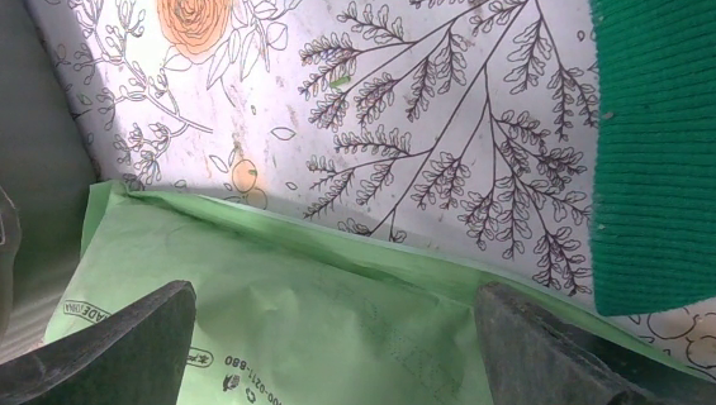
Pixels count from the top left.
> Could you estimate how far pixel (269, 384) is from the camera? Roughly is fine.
approximately 145 millimetres
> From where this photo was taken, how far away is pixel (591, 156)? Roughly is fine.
approximately 133 millimetres
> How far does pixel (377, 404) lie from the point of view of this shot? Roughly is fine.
approximately 138 millimetres
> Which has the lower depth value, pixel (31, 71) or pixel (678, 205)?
pixel (678, 205)
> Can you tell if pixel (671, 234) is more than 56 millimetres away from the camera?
yes
